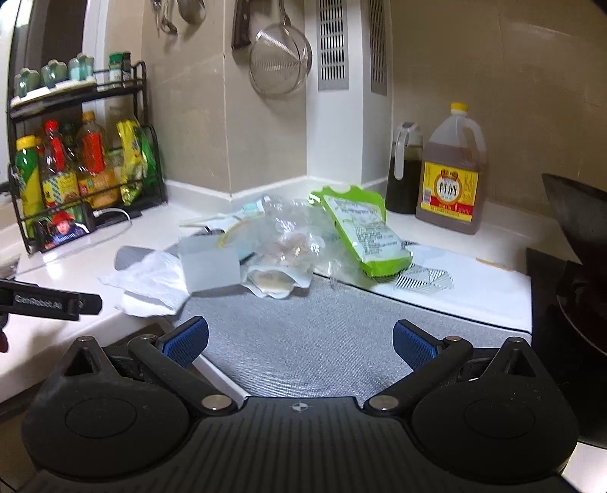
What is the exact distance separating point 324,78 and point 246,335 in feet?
1.84

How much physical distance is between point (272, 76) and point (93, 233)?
537 mm

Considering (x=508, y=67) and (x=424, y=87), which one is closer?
(x=508, y=67)

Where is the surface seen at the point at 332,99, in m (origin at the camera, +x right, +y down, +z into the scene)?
(0.067, -0.337, 0.558)

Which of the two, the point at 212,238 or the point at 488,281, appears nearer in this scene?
the point at 488,281

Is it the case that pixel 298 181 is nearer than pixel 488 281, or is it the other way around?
pixel 488 281

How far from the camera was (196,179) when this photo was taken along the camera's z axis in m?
0.60

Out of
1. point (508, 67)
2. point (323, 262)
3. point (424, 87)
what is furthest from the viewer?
point (424, 87)

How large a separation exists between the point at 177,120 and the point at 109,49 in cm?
46.3

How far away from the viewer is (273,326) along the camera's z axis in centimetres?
27.6

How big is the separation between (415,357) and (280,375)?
13.1cm

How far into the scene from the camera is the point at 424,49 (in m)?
0.50

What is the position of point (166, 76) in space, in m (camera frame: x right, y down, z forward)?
(-0.340, -0.447, 0.554)

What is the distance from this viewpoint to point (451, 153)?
1.543ft

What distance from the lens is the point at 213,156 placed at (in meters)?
0.53

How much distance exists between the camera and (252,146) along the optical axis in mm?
535

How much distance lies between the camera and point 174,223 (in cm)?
57.7

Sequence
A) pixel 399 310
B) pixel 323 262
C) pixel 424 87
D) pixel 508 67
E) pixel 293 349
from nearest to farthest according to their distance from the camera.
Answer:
pixel 293 349
pixel 399 310
pixel 323 262
pixel 508 67
pixel 424 87

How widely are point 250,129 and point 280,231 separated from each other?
11.17 inches

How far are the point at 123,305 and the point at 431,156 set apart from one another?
22.35 inches

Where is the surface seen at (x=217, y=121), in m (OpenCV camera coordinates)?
(-0.161, -0.253, 0.485)

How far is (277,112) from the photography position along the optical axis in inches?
21.61

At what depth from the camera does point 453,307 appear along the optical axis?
0.914 ft
